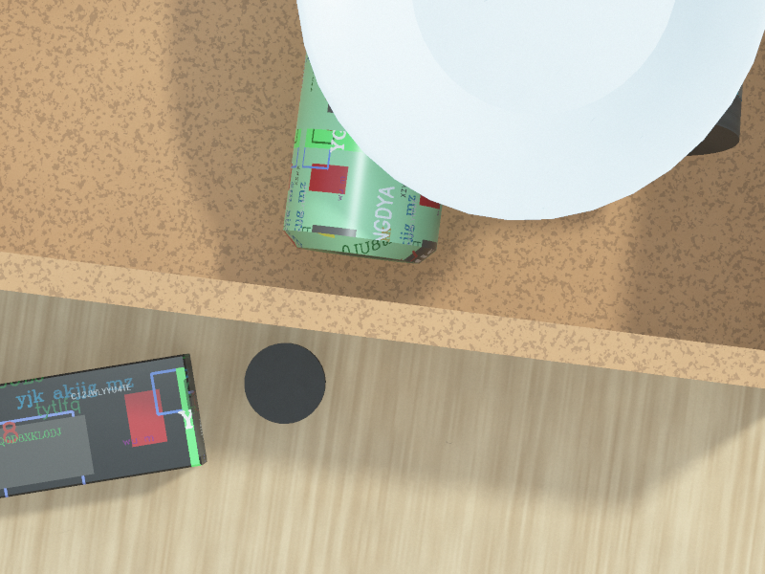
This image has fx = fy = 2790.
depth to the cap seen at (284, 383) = 44.1 inches
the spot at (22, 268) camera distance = 40.2 inches
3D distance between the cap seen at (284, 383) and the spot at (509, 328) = 5.3 inches
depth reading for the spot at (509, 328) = 40.2 inches
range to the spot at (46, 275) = 40.2 inches
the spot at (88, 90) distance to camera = 44.8 inches
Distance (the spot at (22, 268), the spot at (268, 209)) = 5.8 inches
